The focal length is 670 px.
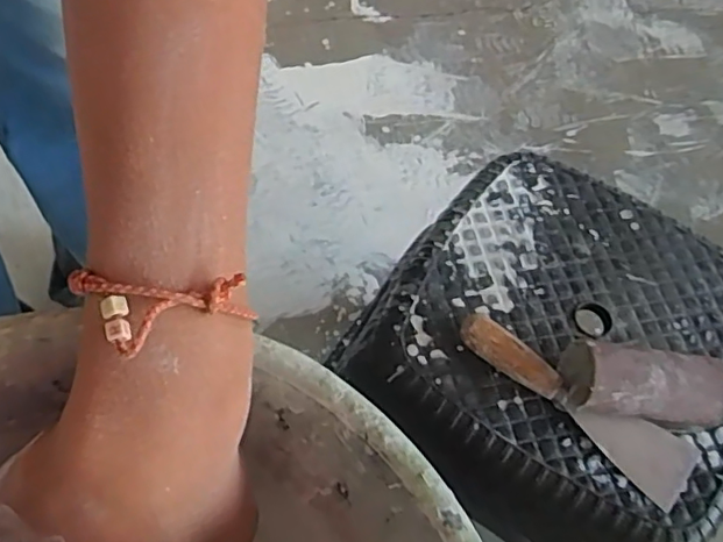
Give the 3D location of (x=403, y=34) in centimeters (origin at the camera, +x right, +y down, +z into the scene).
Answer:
(7.7, -44.1, 125.8)

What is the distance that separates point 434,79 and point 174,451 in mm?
1114

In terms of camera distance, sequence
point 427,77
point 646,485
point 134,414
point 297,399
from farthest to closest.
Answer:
point 427,77 > point 646,485 > point 297,399 > point 134,414

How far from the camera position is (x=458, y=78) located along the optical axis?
1239 millimetres

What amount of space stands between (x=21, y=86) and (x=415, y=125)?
71.9 cm

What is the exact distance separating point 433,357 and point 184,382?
296mm

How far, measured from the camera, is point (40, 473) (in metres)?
0.21

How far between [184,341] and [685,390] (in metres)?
0.36

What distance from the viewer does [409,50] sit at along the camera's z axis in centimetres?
123.6

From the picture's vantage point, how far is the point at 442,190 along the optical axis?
3.671 feet

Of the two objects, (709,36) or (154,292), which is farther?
(709,36)

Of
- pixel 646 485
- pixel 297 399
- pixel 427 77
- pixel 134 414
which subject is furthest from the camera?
pixel 427 77

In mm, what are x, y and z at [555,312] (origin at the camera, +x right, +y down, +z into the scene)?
(144, 31, 510)

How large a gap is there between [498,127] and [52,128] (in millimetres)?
808

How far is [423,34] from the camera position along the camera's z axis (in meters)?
1.28

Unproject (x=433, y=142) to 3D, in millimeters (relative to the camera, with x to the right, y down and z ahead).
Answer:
(122, -220, 1161)

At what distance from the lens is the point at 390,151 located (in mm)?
1129

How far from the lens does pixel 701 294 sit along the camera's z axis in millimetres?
533

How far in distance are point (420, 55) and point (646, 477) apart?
95.2 centimetres

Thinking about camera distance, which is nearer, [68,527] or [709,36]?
[68,527]

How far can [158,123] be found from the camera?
0.21 metres

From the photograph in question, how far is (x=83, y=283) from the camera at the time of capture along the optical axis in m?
0.20

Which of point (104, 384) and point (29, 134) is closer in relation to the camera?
point (104, 384)
